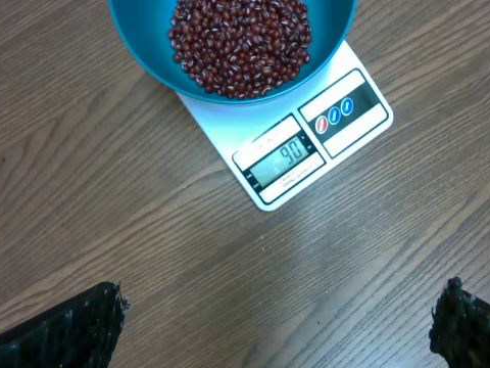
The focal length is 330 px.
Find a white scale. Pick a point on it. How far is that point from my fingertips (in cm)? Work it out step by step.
Where the fingertips would meet: pixel (281, 302), depth ~ 9.5 cm
White scale: pixel (284, 138), depth ~ 29.9 cm
Forward = object depth - fingertip depth = 29.9 - 9.5 = 20.4 cm
Right of the fingertips ~ 0.1 cm
Down from the fingertips ~ -7.5 cm
Straight-line distance = sqrt(forward**2 + right**2 + down**2) = sqrt(20.4**2 + 0.1**2 + (-7.5)**2) = 21.7 cm
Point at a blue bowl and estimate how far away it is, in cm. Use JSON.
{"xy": [141, 15], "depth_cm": 24.9}
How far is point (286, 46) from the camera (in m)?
0.27
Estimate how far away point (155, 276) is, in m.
0.31
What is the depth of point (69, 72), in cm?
31.8
